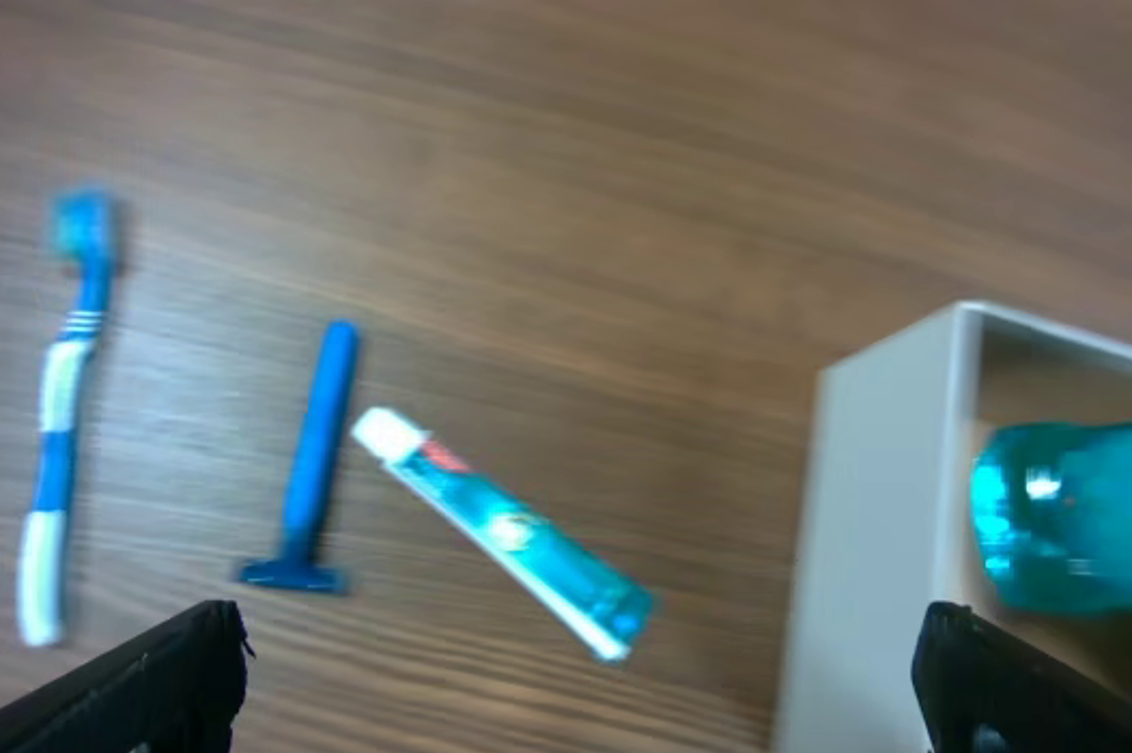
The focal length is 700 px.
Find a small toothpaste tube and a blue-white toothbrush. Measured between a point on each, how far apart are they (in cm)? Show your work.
Small toothpaste tube: at (595, 599), depth ≈ 29.4 cm
Blue-white toothbrush: at (82, 214), depth ≈ 29.4 cm
Gap in the image plane ≈ 27.2 cm
Depth gap = 29.4 − 29.4 = 0.0 cm
Total distance = √(gap in the image plane² + depth gap²) = √(27.2² + 0.0²) = 27.2 cm
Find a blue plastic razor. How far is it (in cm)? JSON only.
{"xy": [289, 571], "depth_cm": 27.3}
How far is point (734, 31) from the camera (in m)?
0.40
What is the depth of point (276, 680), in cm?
27.2
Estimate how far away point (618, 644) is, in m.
0.29
